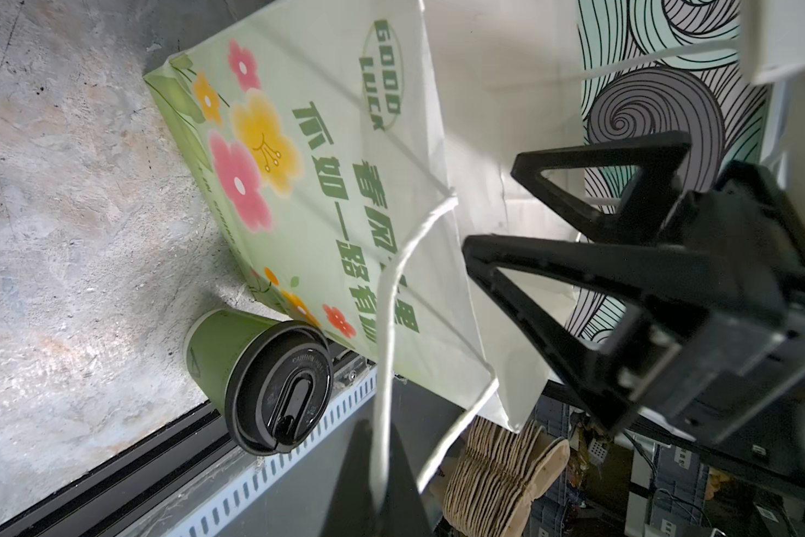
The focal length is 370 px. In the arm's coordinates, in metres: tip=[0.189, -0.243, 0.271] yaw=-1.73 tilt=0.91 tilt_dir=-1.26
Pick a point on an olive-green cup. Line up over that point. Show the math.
Olive-green cup: at (259, 361)
Spot straight below the gripper: (96, 273)
Error right in the image ≈ 0.065 m
Error up in the image ≈ -0.054 m
Image right, in the arm's axes = (cos(yaw), sin(yaw)) = (cos(-1.73), sin(-1.73)) = (-0.159, -0.987)
Image up, in the arm's axes = (-sin(yaw), cos(yaw)) = (0.987, -0.159)
Move = error right × image right + error up × image up = 0.065 × (-0.159, -0.987) + (-0.054) × (0.987, -0.159) = (-0.064, -0.056) m
Goal = tip + move = (0.189, -0.243) + (-0.064, -0.056) = (0.125, -0.299) m
Distance to move = √((-0.064)² + (-0.056)²) = 0.085 m
Lined up already (within 0.02 m)? 0.085 ≥ 0.02, so no
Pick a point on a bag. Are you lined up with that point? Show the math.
Bag: at (375, 95)
Spot straight below the gripper: (96, 273)
Error right in the image ≈ 0.032 m
Error up in the image ≈ 0.087 m
Image right, in the arm's axes = (cos(yaw), sin(yaw)) = (cos(-1.73), sin(-1.73)) = (-0.159, -0.987)
Image up, in the arm's axes = (-sin(yaw), cos(yaw)) = (0.987, -0.159)
Move = error right × image right + error up × image up = 0.032 × (-0.159, -0.987) + 0.087 × (0.987, -0.159) = (0.081, -0.045) m
Goal = tip + move = (0.189, -0.243) + (0.081, -0.045) = (0.270, -0.288) m
Distance to move = √(0.081² + (-0.045)²) = 0.093 m
Lined up (within 0.02 m)? 0.093 ≥ 0.02, so no
